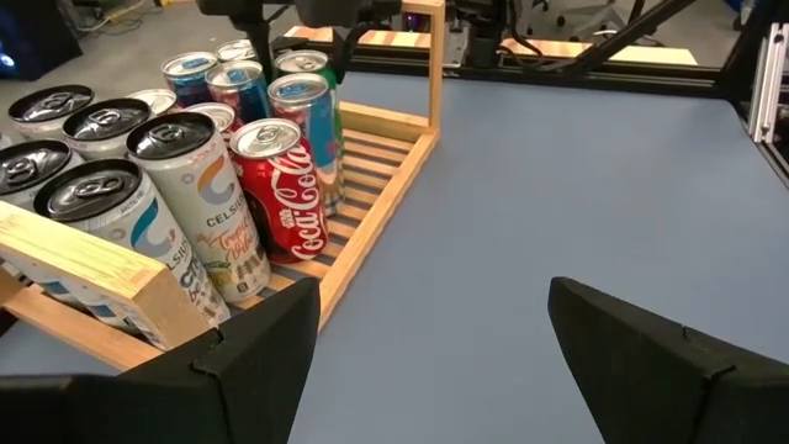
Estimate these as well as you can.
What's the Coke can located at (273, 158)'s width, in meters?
The real width of the Coke can located at (273, 158) is roughly 0.057m.

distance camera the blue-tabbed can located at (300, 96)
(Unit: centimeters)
Measured from the camera, the blue-tabbed can located at (300, 96) is 33.6cm away.

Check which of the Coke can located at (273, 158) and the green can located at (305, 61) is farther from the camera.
For the Coke can located at (273, 158) versus the green can located at (305, 61), the deeper object is the green can.

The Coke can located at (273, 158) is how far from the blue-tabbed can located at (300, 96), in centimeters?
Measured point to point, the blue-tabbed can located at (300, 96) and the Coke can located at (273, 158) are 7.0cm apart.

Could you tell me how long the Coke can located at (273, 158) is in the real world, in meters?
The estimated length of the Coke can located at (273, 158) is 0.129m.

